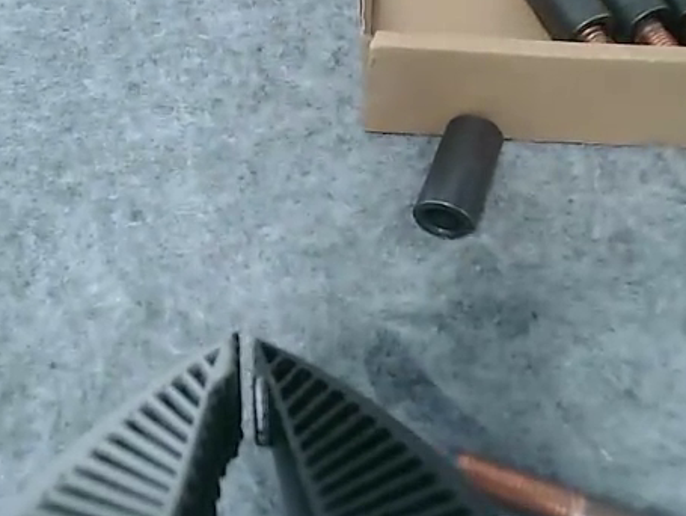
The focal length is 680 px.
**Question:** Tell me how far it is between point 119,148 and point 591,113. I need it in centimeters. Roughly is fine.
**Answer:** 14

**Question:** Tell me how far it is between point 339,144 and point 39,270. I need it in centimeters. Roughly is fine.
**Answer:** 9

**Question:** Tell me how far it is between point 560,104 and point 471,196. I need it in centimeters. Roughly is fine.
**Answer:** 4

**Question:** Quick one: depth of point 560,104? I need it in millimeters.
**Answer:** 201

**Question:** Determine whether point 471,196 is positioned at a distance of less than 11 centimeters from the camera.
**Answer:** no

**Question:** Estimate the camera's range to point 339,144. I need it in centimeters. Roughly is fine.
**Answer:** 21

